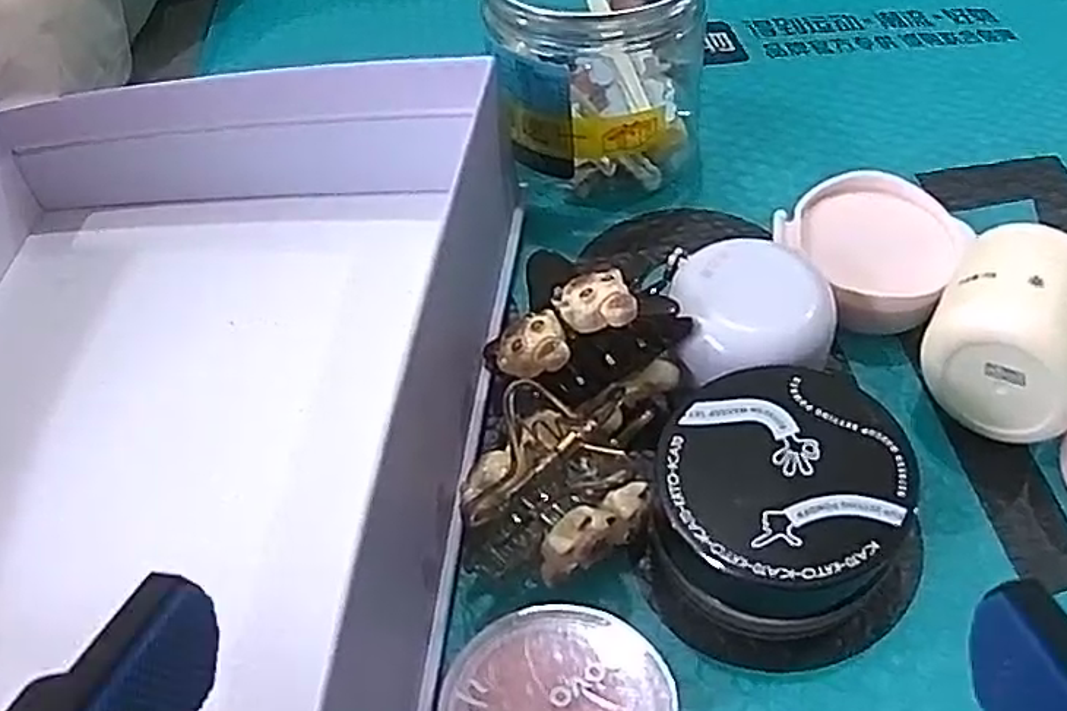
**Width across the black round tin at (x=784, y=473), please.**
Around 64 mm across.

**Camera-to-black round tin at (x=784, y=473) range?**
The black round tin at (x=784, y=473) sits about 221 mm away.

